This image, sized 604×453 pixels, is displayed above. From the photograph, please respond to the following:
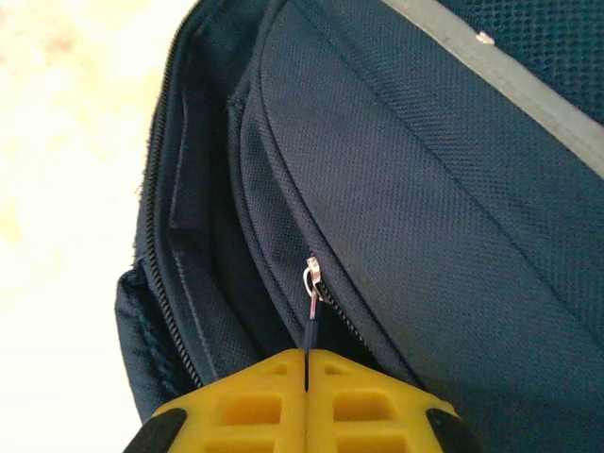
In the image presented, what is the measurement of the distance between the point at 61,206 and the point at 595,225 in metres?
0.228

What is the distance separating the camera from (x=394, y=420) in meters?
0.063

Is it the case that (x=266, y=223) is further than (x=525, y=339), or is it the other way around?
(x=266, y=223)

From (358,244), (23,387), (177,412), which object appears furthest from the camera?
(23,387)

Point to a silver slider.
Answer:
(312,276)

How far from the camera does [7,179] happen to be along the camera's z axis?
214mm

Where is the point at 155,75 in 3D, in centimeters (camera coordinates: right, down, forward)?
(-7.9, -8.4, 19.9)

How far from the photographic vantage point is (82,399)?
0.578 ft

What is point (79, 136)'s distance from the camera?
206 millimetres

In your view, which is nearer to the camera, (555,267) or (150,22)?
(555,267)

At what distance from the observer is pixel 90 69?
0.212 m

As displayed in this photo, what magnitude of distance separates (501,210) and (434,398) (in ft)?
0.137

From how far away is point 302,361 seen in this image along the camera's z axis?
0.083 meters

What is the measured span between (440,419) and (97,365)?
0.563 feet

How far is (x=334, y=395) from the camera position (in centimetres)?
6.9

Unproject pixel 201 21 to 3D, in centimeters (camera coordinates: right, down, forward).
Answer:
(-3.5, -7.2, 12.7)

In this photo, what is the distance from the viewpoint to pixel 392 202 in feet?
0.299

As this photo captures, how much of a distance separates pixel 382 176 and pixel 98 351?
163mm
